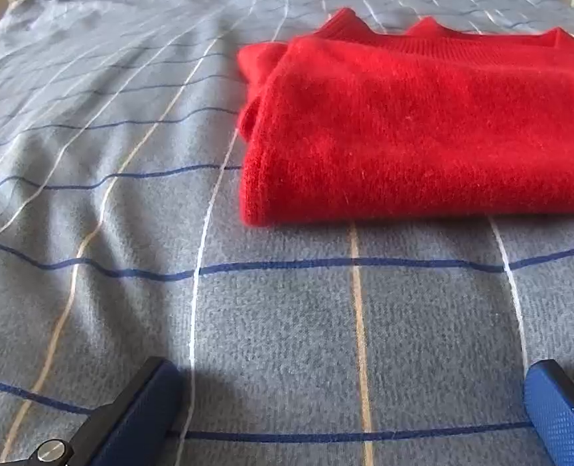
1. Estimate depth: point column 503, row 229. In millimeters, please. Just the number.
117
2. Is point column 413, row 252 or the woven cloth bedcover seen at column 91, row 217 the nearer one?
point column 413, row 252
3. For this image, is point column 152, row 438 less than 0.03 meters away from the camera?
No.
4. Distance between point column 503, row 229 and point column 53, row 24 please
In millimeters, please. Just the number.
897
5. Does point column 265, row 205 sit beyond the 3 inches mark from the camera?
Yes.
